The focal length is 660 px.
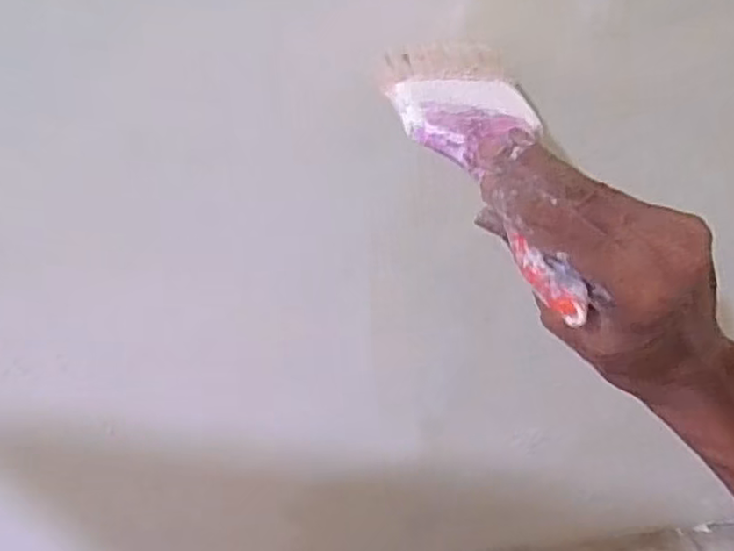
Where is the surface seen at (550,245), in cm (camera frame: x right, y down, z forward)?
(7.3, -1.2, 26.2)

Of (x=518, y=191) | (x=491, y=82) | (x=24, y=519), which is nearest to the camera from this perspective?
(x=518, y=191)

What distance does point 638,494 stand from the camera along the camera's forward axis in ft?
2.250

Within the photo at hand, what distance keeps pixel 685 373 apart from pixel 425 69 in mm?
200

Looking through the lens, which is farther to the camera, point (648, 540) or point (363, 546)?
point (648, 540)

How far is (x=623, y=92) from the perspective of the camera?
0.427 metres

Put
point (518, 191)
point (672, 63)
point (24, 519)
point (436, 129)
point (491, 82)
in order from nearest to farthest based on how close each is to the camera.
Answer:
point (518, 191) < point (436, 129) < point (491, 82) < point (672, 63) < point (24, 519)

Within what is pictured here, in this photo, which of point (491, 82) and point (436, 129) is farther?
point (491, 82)

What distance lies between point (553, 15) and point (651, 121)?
0.108 metres

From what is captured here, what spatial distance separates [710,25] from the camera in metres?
0.414

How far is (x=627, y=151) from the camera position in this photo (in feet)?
1.474

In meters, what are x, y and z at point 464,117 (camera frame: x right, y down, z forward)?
(0.049, -0.080, 0.331)

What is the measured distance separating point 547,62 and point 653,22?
2.69 inches

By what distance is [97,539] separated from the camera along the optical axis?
0.593m

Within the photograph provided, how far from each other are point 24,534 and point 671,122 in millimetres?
628

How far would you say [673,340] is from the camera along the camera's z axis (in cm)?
27.6

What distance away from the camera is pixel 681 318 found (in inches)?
10.62

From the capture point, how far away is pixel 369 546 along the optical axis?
2.031 feet

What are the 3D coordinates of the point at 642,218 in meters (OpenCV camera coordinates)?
(0.116, -0.024, 0.277)

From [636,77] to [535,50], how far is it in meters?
0.075

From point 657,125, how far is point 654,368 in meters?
0.222

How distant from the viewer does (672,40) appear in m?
0.415

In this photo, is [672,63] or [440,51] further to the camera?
[672,63]
